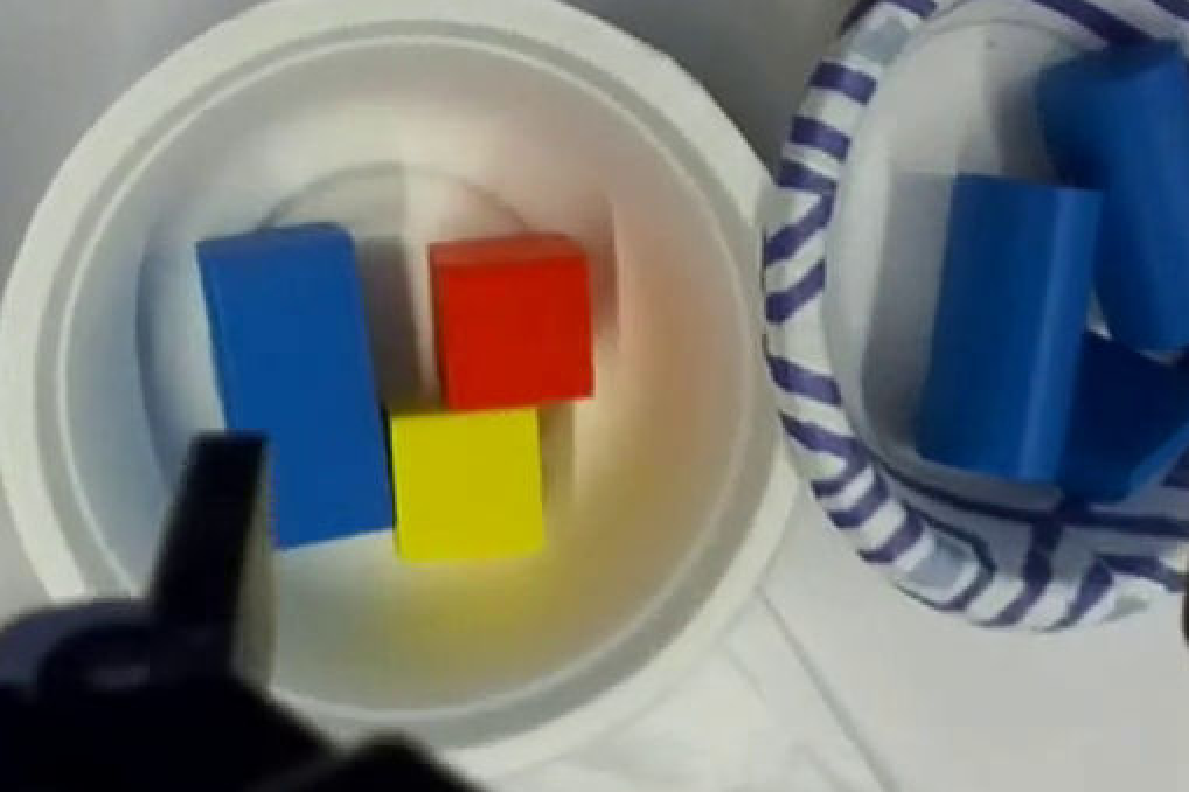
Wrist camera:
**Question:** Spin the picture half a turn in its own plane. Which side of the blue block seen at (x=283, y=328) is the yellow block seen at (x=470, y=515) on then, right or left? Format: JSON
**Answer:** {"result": "left"}

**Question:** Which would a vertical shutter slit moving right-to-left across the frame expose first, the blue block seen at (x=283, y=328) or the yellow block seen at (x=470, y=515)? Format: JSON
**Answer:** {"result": "the yellow block"}

